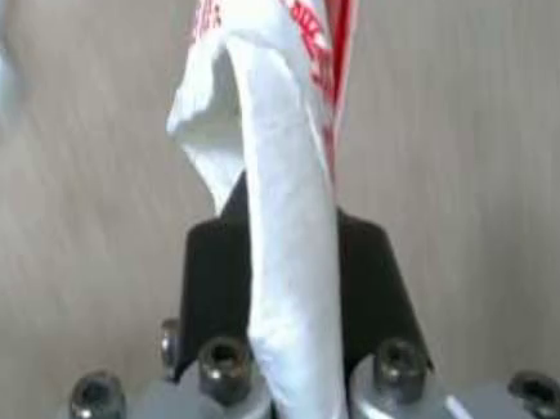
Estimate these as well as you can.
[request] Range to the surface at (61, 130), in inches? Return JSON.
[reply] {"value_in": 15.4}
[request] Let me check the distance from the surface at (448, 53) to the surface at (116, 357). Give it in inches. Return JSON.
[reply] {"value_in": 8.5}
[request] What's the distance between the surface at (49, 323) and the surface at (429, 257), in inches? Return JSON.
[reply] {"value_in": 8.2}
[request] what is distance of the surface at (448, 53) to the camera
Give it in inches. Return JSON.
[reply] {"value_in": 13.5}
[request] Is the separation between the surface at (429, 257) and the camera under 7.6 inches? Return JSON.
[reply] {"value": false}
